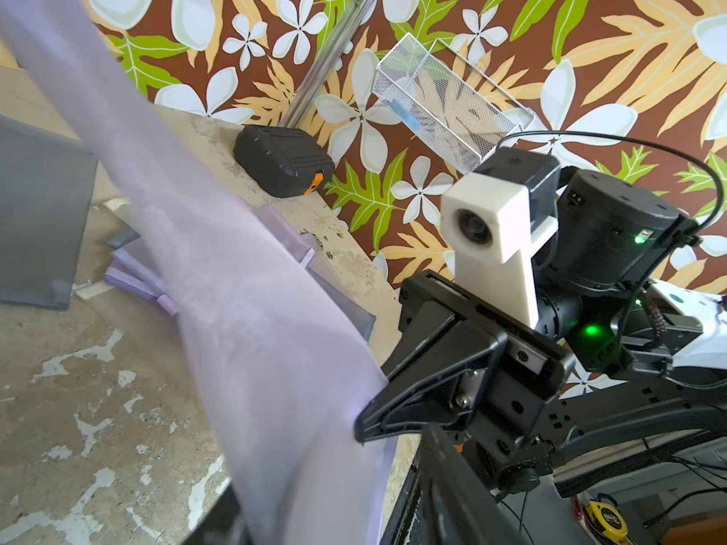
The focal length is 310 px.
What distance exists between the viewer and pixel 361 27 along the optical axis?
0.716m

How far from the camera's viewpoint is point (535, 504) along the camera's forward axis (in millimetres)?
575

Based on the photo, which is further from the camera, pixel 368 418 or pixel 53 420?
pixel 53 420

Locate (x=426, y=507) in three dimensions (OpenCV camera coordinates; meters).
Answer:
(0.019, 0.065, 0.092)

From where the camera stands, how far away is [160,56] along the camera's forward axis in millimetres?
501

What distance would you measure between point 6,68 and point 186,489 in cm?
52.8

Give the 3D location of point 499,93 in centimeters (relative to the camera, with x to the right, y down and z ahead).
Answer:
(27.0, -33.5, 61.6)

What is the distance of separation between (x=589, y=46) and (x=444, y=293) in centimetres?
61.8

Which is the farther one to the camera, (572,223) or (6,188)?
(6,188)

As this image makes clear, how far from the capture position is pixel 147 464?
243 millimetres

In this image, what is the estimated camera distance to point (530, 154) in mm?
141

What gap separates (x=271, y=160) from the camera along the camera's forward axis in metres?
0.572

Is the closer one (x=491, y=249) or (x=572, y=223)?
(x=491, y=249)

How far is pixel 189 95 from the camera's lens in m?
0.588

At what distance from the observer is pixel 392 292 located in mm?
717

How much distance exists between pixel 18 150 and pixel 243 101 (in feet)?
1.501

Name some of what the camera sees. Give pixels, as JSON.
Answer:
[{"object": "blurred pouch", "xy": [249, 307]}, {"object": "grey mesh pouch", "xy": [3, 203]}]

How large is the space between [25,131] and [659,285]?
0.675 m
